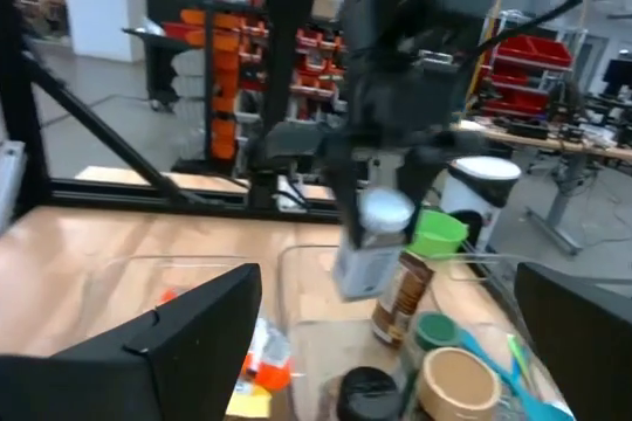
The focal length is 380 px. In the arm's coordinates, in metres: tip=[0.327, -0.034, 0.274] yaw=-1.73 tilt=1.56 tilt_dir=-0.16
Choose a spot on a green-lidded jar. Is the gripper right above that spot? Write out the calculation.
Green-lidded jar: at (435, 332)
Where the gripper would land: below the image
Gap right in the image: about 0.086 m
Gap up in the image: about 0.180 m
Image right, in the arm's axes = (cos(yaw), sin(yaw)) = (cos(-1.73), sin(-1.73)) = (-0.159, -0.987)
Image up, in the arm's axes = (-sin(yaw), cos(yaw)) = (0.987, -0.159)
Move = gap right * image right + gap up * image up = 0.086 * (-0.159, -0.987) + 0.180 * (0.987, -0.159) = (0.164, -0.114) m
Target = tip + move = (0.327, -0.034) + (0.164, -0.114) = (0.491, -0.148) m
Distance to move = sqrt(0.164^2 + (-0.114)^2) = 0.200 m
Lined up (within 0.02 m)? 0.200 >= 0.02, so no
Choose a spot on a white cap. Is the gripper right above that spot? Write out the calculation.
White cap: at (386, 206)
Where the gripper would land: below the image
Gap right in the image: about 0.022 m
Gap up in the image: about 0.188 m
Image right, in the arm's axes = (cos(yaw), sin(yaw)) = (cos(-1.73), sin(-1.73)) = (-0.159, -0.987)
Image up, in the arm's axes = (-sin(yaw), cos(yaw)) = (0.987, -0.159)
Move = gap right * image right + gap up * image up = 0.022 * (-0.159, -0.987) + 0.188 * (0.987, -0.159) = (0.182, -0.052) m
Target = tip + move = (0.327, -0.034) + (0.182, -0.052) = (0.509, -0.086) m
Distance to move = sqrt(0.182^2 + (-0.052)^2) = 0.189 m
Lined up (within 0.02 m)? 0.189 >= 0.02, so no
